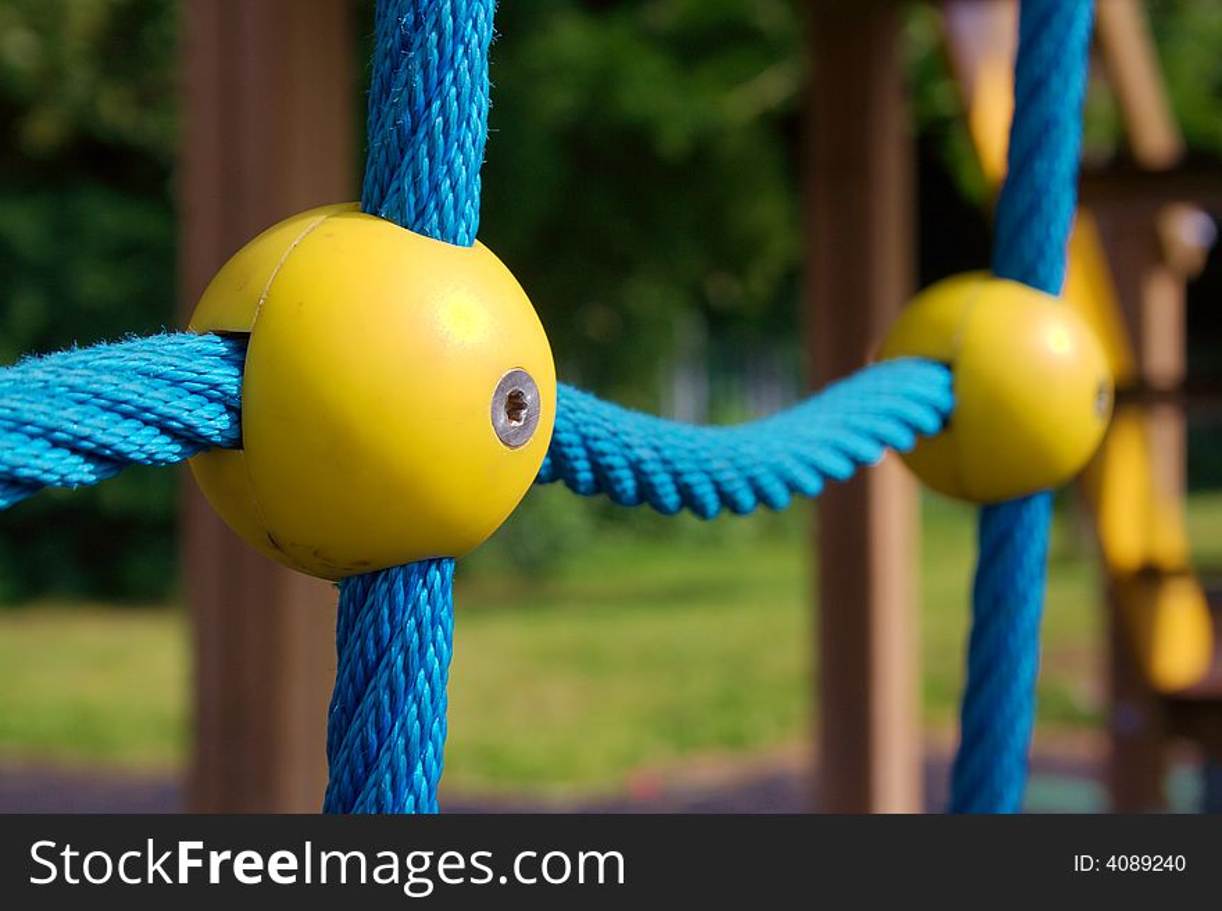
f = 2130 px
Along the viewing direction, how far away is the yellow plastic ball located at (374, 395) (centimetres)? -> 28.7
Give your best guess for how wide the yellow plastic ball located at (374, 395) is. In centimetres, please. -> 5.1
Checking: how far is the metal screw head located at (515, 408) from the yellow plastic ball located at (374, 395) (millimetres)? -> 23
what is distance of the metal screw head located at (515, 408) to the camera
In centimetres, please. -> 30.1
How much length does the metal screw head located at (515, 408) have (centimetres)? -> 1.1
